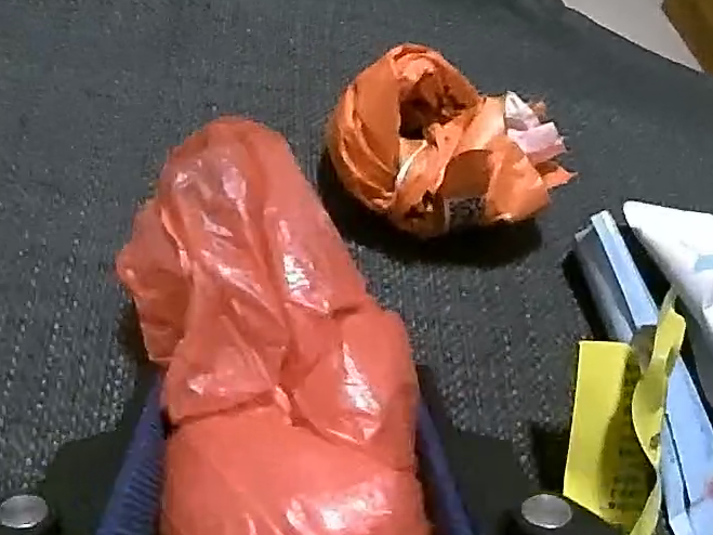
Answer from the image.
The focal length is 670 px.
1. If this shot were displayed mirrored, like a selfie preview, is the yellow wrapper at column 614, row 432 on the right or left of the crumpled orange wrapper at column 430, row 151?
Left.
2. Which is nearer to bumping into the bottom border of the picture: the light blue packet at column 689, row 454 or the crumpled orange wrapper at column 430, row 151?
The light blue packet.
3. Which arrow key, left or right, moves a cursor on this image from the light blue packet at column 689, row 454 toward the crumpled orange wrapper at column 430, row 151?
Left.
